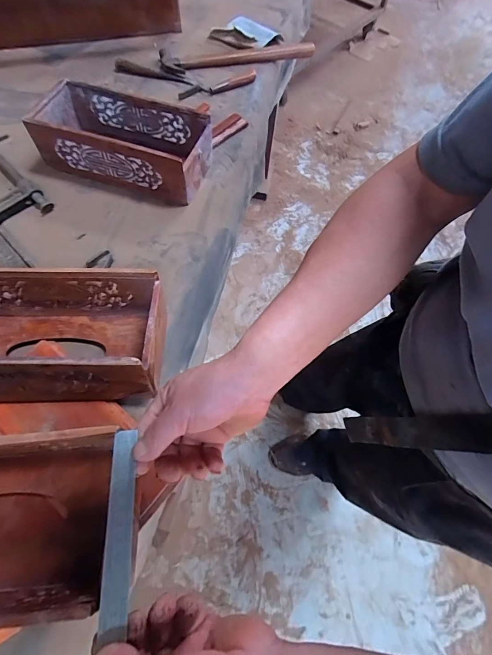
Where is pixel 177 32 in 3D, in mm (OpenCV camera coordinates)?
(-172, -744, 786)

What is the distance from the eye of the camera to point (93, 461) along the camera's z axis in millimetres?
381

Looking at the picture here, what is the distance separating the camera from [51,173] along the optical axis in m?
0.581

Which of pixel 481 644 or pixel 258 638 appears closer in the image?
pixel 258 638

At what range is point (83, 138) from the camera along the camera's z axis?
497 millimetres

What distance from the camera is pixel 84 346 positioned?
0.466 meters

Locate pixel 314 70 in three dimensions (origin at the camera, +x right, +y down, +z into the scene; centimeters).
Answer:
(41.2, -157.4, 191.9)

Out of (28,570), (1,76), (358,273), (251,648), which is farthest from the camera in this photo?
(1,76)

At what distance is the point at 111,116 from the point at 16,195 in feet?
0.706

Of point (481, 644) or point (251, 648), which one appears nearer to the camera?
point (251, 648)

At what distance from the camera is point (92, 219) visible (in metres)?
0.545

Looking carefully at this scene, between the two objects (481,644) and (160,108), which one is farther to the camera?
(481,644)

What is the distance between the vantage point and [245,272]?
4.721 ft

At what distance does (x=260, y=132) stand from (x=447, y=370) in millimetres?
625

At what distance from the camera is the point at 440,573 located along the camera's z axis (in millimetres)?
1090

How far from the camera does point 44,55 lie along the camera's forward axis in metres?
0.721

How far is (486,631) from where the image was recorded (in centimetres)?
105.2

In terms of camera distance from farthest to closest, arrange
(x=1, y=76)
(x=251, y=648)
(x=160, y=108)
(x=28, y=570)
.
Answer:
(x=1, y=76)
(x=160, y=108)
(x=28, y=570)
(x=251, y=648)

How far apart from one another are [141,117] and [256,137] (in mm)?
245

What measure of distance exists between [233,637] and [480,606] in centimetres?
119.8

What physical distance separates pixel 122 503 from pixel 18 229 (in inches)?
17.57

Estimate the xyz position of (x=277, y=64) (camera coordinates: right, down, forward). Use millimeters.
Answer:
(77, -655, 779)
